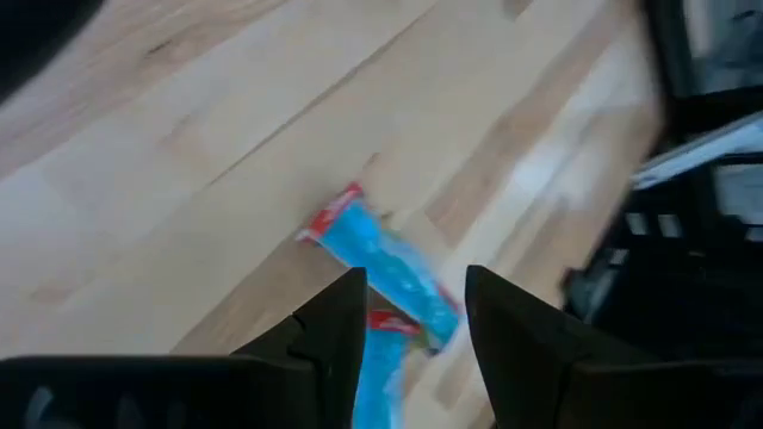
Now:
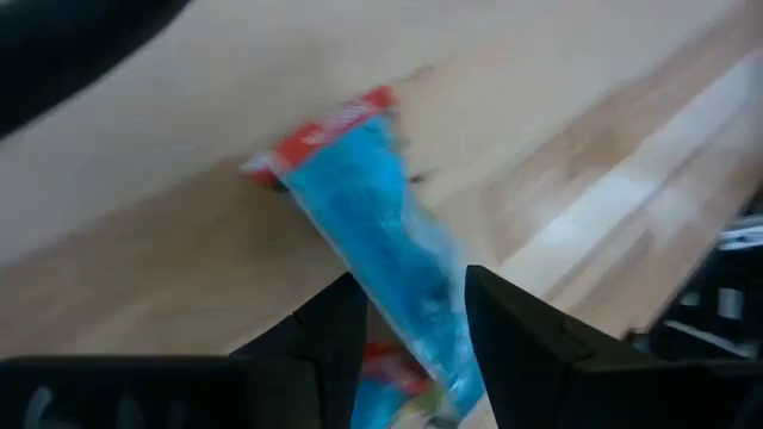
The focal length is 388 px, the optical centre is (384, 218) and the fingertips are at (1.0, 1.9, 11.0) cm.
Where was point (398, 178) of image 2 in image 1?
[373, 227]
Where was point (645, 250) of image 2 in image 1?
[565, 209]
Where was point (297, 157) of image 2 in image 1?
[322, 229]
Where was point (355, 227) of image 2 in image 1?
[358, 255]
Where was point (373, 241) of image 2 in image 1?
[368, 260]
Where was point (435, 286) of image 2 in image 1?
[407, 274]
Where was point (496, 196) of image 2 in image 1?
[439, 208]
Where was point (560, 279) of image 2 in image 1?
[499, 249]
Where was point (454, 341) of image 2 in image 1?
[428, 299]
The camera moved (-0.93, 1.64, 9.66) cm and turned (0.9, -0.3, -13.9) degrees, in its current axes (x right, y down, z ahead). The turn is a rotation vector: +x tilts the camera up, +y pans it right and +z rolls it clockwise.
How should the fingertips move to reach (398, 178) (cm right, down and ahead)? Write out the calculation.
Same point in image 1: (373, 227)
Lens distortion: small
Corrected for the turn = (373, 227) rotated by (-0.9, 0.3, 13.9) degrees = (372, 230)
Shift in y = 230 - 178 = 52 px
Pixels from centre = 230 - 218 = 12 px
Depth = (focal length * move down - pixels from centre * move ahead) / shift = (388 * 1.64 - 12 * 9.66) / 52 = (636.32 - 115.92) / 52 = 520.4 / 52 = 10.0 cm
Right of the camera = (x - centre x) * depth / focal length = (398 - 384) * 10.0 / 388 = 0.4 cm
Down from the camera = (y - centre y) * depth / focal length = (178 - 218) * 10.0 / 388 = -1.0 cm
From the fingertips = (right, down, depth) - fingertips = (0.4, -1.0, 10.0) - (1.0, 1.9, 11.0) = (-0.6, -2.9, -1.0) cm
Would closing now pinch that exact spot? no
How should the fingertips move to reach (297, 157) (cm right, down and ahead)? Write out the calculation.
Same point in image 1: (322, 229)
Lens distortion: small
Corrected for the turn = (322, 229) rotated by (-0.9, 0.3, 13.9) degrees = (322, 220)
Shift in y = 220 - 157 = 63 px
Pixels from centre = 220 - 218 = 2 px
Depth = (focal length * move down - pixels from centre * move ahead) / shift = (388 * 1.64 - 2 * 9.66) / 63 = (636.32 - 19.32) / 63 = 617 / 63 = 9.8 cm
Right of the camera = (x - centre x) * depth / focal length = (297 - 384) * 9.8 / 388 = -2.2 cm
Down from the camera = (y - centre y) * depth / focal length = (157 - 218) * 9.8 / 388 = -1.5 cm
From the fingertips = (right, down, depth) - fingertips = (-2.2, -1.5, 9.8) - (1.0, 1.9, 11.0) = (-3.2, -3.4, -1.2) cm
Would closing now pinch that exact spot? no
